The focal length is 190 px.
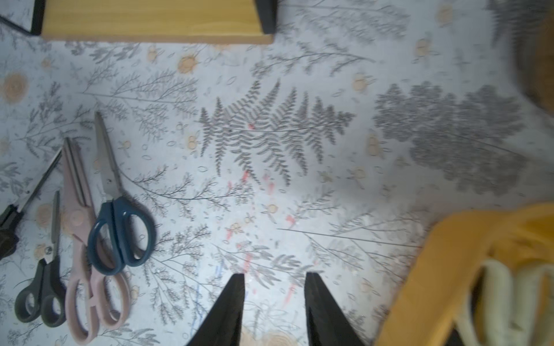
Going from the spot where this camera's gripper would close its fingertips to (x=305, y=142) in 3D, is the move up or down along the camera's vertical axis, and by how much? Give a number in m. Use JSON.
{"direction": "up", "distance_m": 0.078}

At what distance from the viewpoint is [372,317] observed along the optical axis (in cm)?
17.3

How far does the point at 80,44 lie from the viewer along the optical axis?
9.19 inches

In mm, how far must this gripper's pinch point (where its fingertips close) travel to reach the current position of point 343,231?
106

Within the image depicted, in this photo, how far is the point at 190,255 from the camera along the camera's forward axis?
7.87 inches

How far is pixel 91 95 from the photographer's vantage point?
22.8cm

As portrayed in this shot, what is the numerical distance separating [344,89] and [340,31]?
0.055 m

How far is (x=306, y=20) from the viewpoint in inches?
7.70

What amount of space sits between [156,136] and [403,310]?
0.893 ft

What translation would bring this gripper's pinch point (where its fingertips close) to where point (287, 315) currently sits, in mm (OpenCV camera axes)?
(12, 75, 88)

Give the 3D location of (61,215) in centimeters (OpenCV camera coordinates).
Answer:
(-24.8, 4.7, 22.6)

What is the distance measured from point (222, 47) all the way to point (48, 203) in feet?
0.872

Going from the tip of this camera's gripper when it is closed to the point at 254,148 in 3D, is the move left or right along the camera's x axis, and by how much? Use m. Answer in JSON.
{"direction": "left", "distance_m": 0.021}

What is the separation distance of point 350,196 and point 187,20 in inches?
9.26

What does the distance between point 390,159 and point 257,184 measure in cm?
12.6

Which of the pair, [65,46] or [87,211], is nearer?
[87,211]

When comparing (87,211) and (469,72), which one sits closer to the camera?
(469,72)

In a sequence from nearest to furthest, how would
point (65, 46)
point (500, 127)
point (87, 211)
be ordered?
point (500, 127) < point (87, 211) < point (65, 46)

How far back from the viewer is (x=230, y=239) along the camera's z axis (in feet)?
0.639

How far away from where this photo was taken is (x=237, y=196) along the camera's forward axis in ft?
0.644

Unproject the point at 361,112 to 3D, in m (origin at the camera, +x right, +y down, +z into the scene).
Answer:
(0.083, -0.053, 0.183)

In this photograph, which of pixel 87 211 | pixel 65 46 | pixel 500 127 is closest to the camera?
pixel 500 127

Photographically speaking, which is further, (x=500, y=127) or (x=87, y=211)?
(x=87, y=211)

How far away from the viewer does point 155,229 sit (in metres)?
0.207

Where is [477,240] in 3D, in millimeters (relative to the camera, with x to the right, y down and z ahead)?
(118, 36, 112)

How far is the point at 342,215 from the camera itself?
18.1cm

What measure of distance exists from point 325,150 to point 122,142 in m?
0.223
